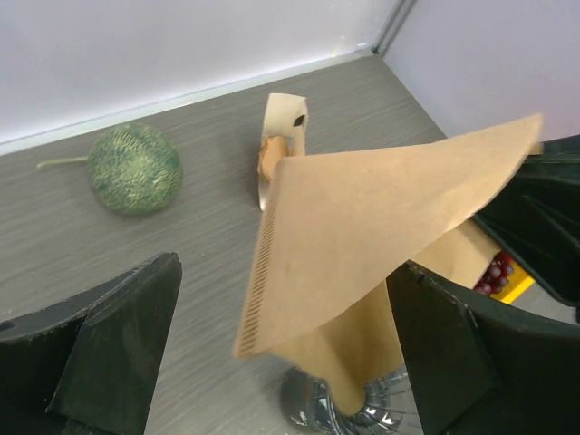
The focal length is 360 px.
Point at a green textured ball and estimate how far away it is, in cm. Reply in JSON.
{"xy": [136, 171], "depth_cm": 43.3}
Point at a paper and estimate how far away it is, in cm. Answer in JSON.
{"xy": [347, 217], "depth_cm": 10.5}
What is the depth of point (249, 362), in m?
0.473
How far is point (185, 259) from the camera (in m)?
0.511
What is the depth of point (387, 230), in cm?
9.6
